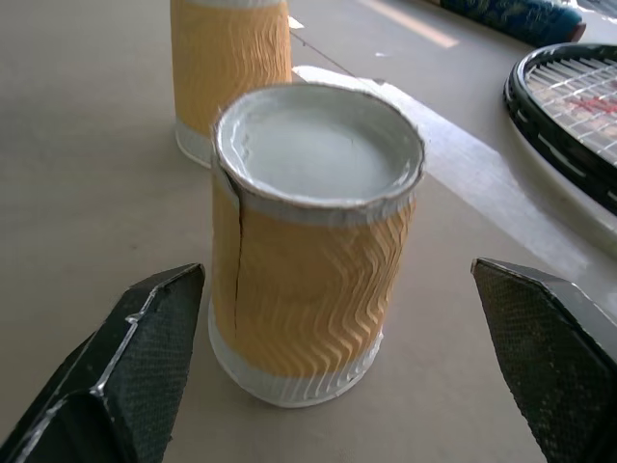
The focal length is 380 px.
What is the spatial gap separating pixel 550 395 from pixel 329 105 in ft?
0.277

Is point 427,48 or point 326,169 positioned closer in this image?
point 326,169

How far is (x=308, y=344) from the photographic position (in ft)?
0.346

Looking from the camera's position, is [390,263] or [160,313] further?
[390,263]

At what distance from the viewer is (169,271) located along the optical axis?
0.093m

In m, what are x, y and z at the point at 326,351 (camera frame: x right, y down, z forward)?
(0.007, 0.035, 0.109)

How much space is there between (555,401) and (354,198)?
54 millimetres

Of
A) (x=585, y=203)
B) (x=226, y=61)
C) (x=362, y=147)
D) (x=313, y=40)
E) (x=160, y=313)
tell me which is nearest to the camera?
(x=160, y=313)

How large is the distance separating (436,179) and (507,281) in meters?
0.139

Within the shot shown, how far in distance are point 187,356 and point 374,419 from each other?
0.234ft

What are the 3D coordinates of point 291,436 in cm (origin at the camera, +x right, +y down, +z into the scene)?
(-0.4, 6.6, 12.2)

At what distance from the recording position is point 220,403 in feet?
0.418

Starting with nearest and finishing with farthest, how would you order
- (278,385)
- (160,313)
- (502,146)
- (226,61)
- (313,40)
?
(160,313) < (278,385) < (226,61) < (502,146) < (313,40)

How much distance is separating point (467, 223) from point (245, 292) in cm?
13.6

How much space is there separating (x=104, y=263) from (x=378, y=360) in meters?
0.120

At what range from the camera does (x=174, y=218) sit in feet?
0.597

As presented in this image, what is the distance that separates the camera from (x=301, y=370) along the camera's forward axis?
0.113m

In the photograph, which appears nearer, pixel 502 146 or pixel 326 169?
pixel 326 169

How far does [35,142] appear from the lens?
0.699 feet

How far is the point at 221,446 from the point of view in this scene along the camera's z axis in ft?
0.390

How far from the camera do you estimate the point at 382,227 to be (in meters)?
0.087

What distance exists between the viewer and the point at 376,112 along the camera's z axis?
0.340 feet

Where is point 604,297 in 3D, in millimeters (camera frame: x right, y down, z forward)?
(133, 29, 166)
